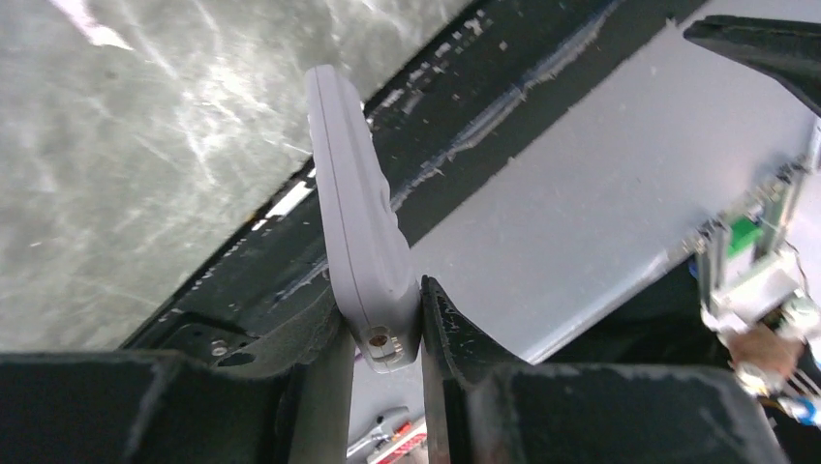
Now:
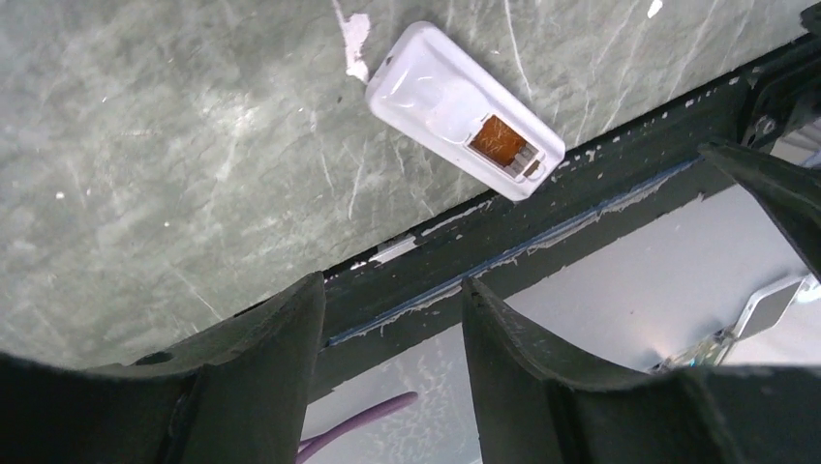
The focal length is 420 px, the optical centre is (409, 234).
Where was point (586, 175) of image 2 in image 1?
[482, 51]
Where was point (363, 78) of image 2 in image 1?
[119, 43]
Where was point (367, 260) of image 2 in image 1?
[265, 217]
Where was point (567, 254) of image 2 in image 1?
[507, 145]
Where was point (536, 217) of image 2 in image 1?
[443, 117]
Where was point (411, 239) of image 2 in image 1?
[301, 184]
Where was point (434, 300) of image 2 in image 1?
hidden
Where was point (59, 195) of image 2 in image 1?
out of view
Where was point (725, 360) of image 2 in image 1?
[797, 202]
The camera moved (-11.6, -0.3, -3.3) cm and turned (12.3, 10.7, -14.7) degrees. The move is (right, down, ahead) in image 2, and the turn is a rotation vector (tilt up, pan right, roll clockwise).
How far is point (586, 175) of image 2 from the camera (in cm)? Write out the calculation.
Same point in image 1: (482, 51)
Lens distortion: small
Corrected for the turn = (482, 51) rotated by (-12.3, -10.7, 14.7) degrees = (431, 165)
Disparity in x = 431 − 586 = -155 px
Pixels from centre = 431 − 409 = 22 px
Depth = (focal length × move right − pixels from centre × move ahead) ÷ disparity = (420 × (-11.6) − 22 × (-3.3)) ÷ (-155) = (-4872 − (-72.6)) ÷ (-155) = -4799.4 ÷ (-155) = 31.0 cm
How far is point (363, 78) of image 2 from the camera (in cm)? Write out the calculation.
Same point in image 1: (119, 43)
Lens distortion: small
Corrected for the turn = (119, 43) rotated by (-12.3, -10.7, 14.7) degrees = (76, 46)
Disparity in x = 76 − 363 = -287 px
Pixels from centre = 76 − 409 = -333 px
Depth = (focal length × move right − pixels from centre × move ahead) ÷ disparity = (420 × (-11.6) − (-333) × (-3.3)) ÷ (-287) = (-4872 − 1098.9) ÷ (-287) = -5970.9 ÷ (-287) = 20.8 cm
